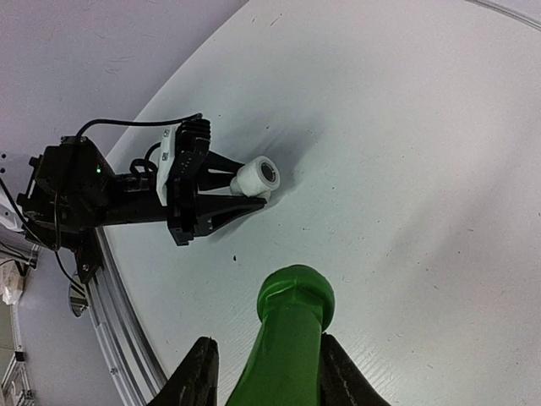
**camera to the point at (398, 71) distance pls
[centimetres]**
The point at (398, 71) sits about 31.9 cm away.

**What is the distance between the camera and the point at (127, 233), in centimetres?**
Maybe 45.9 cm.

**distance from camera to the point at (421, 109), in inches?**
Somewhere near 11.4 in.

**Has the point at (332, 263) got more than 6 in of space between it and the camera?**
Yep.

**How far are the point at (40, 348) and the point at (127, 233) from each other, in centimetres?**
Just about 42.8 cm.

